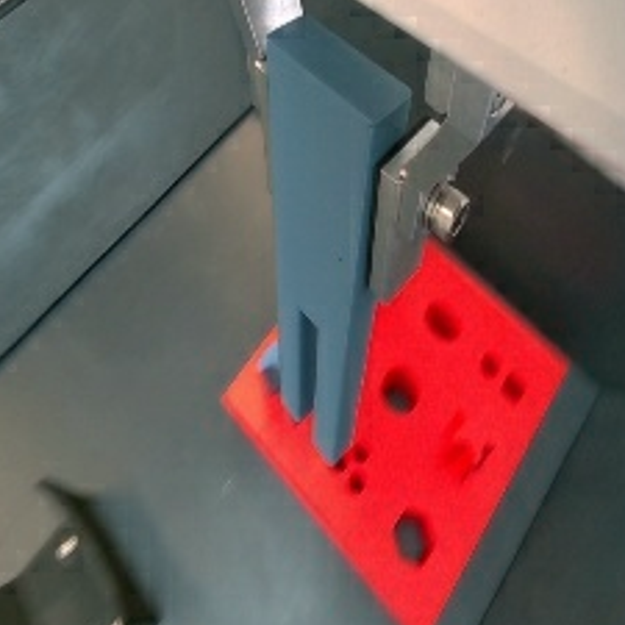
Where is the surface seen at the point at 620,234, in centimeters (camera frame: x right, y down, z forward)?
(26.3, -5.0, 36.1)

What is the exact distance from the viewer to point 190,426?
17.81 inches

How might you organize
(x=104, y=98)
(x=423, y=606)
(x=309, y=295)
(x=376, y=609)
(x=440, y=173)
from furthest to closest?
(x=104, y=98), (x=376, y=609), (x=423, y=606), (x=309, y=295), (x=440, y=173)

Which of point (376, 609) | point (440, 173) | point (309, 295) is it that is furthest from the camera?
point (376, 609)

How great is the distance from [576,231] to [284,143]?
1.174ft

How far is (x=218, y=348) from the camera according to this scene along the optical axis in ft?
1.573

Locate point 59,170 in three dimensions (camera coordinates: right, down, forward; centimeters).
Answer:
(-28.8, -12.1, 49.3)

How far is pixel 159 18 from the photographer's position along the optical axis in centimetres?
52.7

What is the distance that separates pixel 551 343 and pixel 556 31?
17.79 inches

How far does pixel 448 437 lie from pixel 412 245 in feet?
0.962

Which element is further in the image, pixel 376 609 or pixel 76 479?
pixel 76 479

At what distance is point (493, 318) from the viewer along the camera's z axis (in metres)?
0.418

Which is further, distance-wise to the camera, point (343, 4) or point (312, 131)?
point (343, 4)

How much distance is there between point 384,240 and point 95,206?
0.489 metres

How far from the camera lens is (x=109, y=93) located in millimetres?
510

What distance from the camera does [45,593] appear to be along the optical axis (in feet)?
1.315

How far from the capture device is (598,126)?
6.3 cm

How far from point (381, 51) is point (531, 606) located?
0.415 meters

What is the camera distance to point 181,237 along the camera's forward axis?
0.530m

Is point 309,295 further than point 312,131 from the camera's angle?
Yes

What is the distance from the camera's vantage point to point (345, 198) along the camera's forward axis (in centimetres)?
12.0

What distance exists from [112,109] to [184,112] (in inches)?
3.32

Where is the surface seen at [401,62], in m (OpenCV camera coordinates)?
(0.091, -0.192, 0.438)
